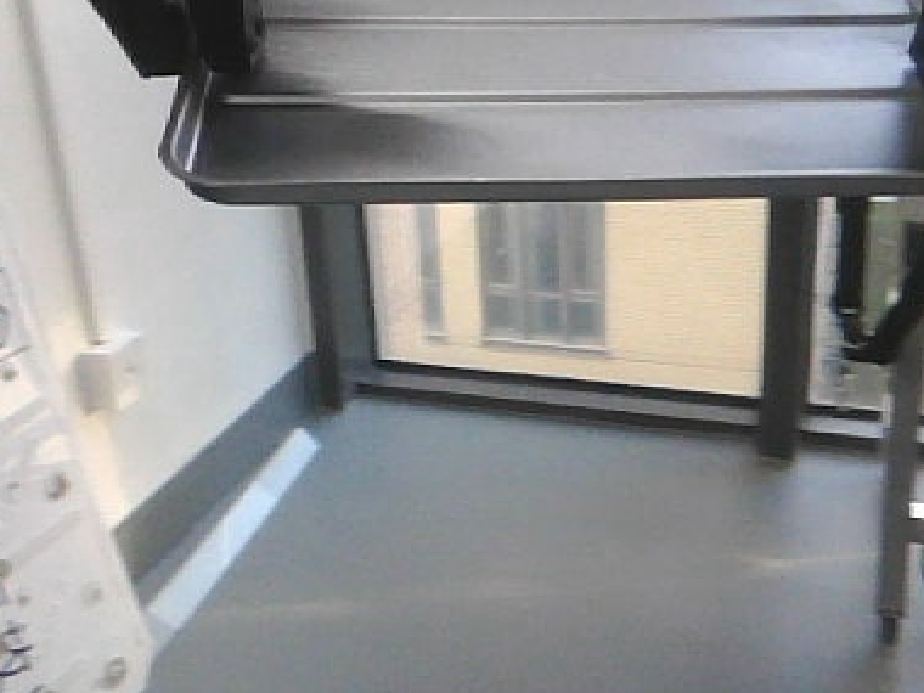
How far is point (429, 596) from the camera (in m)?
1.74
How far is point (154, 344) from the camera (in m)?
1.92
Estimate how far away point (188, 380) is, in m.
2.01
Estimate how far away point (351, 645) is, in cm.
162.1
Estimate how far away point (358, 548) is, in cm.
185.6
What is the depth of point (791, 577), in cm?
168.9
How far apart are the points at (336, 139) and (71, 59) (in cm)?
153.2
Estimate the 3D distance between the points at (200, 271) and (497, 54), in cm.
177.9
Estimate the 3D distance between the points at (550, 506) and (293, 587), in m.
0.44
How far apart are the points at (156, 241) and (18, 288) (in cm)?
37.1
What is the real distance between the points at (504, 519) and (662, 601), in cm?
34.9
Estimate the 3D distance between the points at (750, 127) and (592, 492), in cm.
162.8
